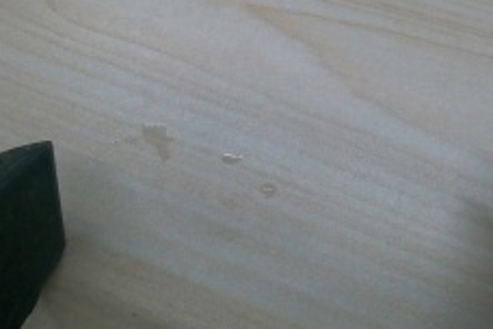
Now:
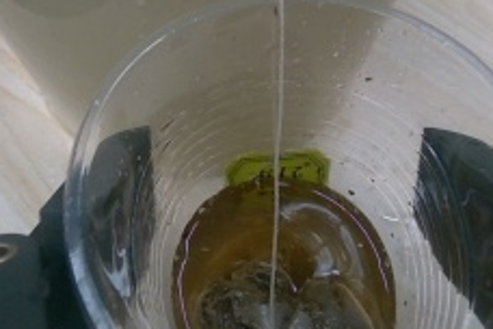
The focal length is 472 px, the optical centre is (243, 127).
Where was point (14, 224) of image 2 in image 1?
out of view
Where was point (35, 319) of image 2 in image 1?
on the gripper
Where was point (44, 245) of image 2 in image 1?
on the gripper
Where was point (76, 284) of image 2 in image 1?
out of view
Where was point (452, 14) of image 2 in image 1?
out of view
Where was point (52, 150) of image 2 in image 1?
out of view
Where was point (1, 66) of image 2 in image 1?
out of view
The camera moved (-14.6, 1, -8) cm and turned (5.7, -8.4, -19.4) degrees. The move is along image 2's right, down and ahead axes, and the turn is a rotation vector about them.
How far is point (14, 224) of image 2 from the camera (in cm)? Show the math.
Match in image 1: out of view, so can't triangulate
Estimated depth: about 15.7 cm
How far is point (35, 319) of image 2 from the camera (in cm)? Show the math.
Match in image 1: it moves with the camera, so can't triangulate
Estimated depth: about 5.5 cm
